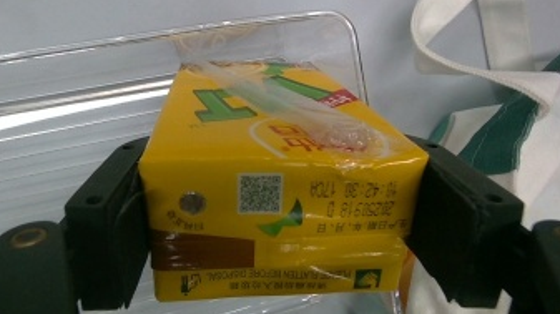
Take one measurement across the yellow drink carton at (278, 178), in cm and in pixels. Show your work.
Physical span ≈ 6.0 cm
Edges: (144, 185), (421, 171)
Apparent span = √((421 − 144)² + (185 − 171)²) = 277 px
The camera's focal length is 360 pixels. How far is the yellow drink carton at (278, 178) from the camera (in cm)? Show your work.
Distance from the camera = focal length × physical span ÷ apparent span = 360 × 6.0 ÷ 277 = 7.8 cm
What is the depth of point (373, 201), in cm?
7.9
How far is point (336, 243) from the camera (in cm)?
8.2
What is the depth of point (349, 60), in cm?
22.1
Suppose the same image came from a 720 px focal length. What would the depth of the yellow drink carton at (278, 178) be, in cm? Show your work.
Distance from the camera = focal length × physical span ÷ apparent span = 720 × 6.0 ÷ 277 = 15.6 cm
